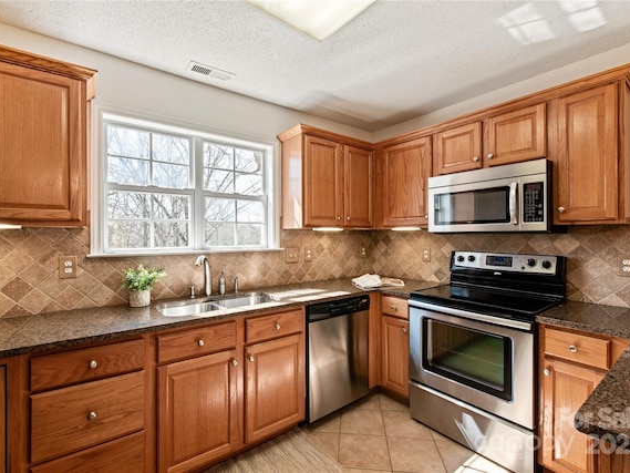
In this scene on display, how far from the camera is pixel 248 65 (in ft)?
7.28

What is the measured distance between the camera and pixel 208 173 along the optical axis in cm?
263

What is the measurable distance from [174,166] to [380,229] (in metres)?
2.05

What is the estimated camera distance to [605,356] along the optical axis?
1.57 meters

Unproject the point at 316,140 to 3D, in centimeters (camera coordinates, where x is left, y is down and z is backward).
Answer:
(-1, -84, -279)

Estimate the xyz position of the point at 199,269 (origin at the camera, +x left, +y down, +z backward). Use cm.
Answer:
(88, 25, -244)

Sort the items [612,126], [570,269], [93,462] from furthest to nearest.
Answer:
[570,269] > [612,126] > [93,462]

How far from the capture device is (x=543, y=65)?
87.9 inches

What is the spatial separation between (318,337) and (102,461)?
1355 millimetres

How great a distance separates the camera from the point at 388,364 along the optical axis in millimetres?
2690

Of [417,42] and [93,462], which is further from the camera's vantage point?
[417,42]

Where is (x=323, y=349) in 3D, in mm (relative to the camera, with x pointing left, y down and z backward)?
(-66, 835, -2369)

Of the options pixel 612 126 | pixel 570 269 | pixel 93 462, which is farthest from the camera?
pixel 570 269

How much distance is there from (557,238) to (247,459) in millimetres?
2545

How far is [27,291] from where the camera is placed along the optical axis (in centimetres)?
182

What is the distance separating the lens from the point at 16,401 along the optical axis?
1.33 meters

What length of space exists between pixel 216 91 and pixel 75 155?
1234mm

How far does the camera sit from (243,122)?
2710 mm

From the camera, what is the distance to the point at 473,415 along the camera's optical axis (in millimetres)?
2050

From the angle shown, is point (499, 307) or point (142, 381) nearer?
point (142, 381)

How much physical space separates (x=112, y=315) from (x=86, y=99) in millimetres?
1193

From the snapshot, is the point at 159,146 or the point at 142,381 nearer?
the point at 142,381

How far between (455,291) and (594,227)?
3.16ft
